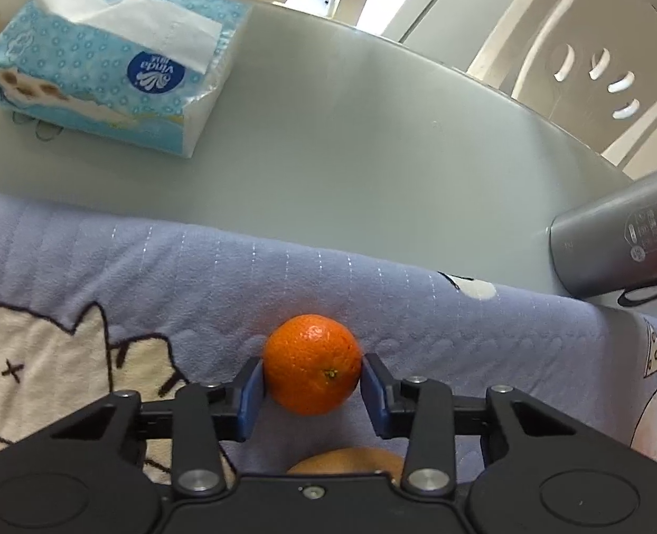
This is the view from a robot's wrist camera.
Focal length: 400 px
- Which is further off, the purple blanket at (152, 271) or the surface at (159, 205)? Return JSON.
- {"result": "surface at (159, 205)"}
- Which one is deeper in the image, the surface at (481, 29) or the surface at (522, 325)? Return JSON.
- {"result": "surface at (481, 29)"}
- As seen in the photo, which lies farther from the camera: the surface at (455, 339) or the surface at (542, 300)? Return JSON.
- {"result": "surface at (542, 300)"}
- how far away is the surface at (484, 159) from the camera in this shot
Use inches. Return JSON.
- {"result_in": 11.5}
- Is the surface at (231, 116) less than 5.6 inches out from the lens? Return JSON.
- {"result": false}
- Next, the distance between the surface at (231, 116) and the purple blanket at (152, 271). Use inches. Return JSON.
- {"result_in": 4.5}
